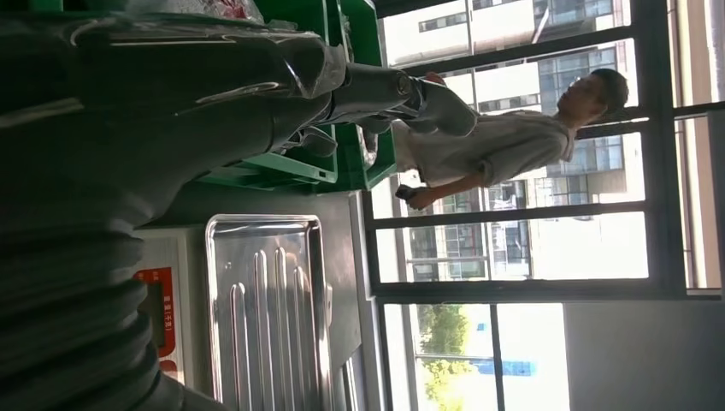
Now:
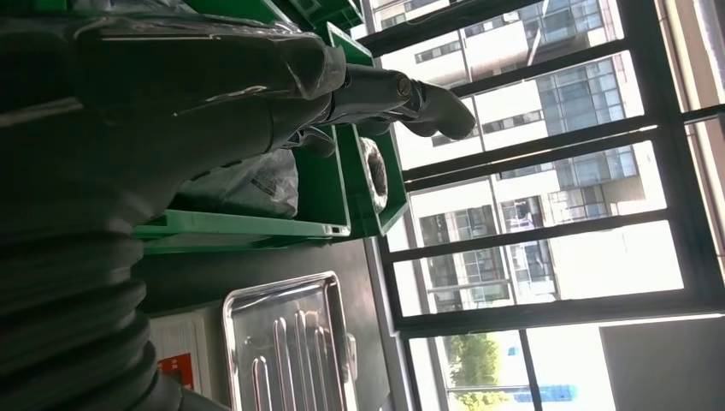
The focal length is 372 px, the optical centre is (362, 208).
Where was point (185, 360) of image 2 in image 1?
[166, 273]
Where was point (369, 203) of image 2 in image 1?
[358, 157]
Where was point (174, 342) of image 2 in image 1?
[156, 256]
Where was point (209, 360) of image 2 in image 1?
[190, 275]
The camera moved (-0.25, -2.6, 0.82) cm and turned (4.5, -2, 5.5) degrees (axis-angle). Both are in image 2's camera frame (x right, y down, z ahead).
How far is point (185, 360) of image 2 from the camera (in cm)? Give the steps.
Match in image 1: (166, 273)
Lens distortion: small
Without the rotation = (166, 273) rotated by (-4.5, 2, -5.5) degrees = (187, 320)
Disparity in y = 320 - 360 = -40 px
Pixels from centre = 320 - 208 = 112 px
Depth = (focal length × move down - pixels from centre × move ahead) / disparity = (372 × (-2.6) - 112 × 0.82) / (-40) = (-967.2 - 91.84) / (-40) = -1059.04 / (-40) = 26.5 cm
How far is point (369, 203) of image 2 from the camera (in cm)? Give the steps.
Match in image 1: (358, 157)
Lens distortion: small
Without the rotation = (358, 157) rotated by (-4.5, 2, -5.5) degrees = (368, 186)
Disparity in y = 186 - 203 = -17 px
Pixels from centre = 186 - 208 = -22 px
Depth = (focal length × move down - pixels from centre × move ahead) / disparity = (372 × (-2.6) - (-22) × 0.82) / (-17) = (-967.2 - (-18.04)) / (-17) = -949.16 / (-17) = 55.8 cm
